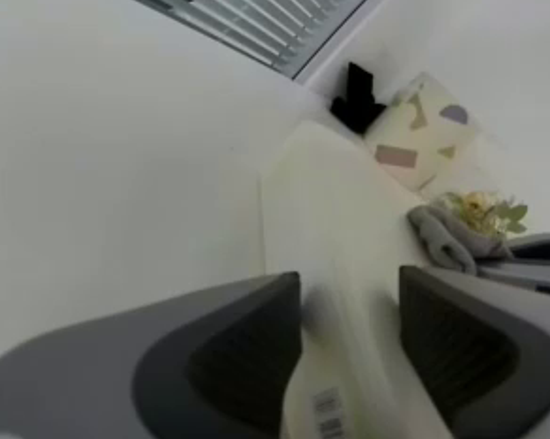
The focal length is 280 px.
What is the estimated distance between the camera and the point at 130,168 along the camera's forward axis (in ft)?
0.482

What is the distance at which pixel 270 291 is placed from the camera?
9.2cm

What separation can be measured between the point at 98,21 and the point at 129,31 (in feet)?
0.102

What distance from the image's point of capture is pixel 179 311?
0.245ft

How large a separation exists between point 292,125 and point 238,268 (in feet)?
0.746

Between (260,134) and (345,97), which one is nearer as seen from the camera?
(260,134)

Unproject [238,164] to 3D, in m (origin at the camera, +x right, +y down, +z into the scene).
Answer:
(-0.028, -0.040, 0.215)

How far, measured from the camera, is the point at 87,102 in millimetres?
146

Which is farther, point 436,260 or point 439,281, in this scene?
point 436,260

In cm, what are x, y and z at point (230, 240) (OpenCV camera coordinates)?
(-2.5, 1.2, 16.6)

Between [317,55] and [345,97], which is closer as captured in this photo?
[317,55]

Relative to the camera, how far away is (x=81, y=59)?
157 millimetres

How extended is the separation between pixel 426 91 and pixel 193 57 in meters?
0.392

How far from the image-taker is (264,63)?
0.455 m

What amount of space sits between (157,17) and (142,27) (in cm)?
5.4

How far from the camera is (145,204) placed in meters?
0.142

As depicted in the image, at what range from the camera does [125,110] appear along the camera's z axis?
16.5cm

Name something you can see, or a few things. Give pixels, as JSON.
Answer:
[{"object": "small barcode sticker", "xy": [330, 430]}]
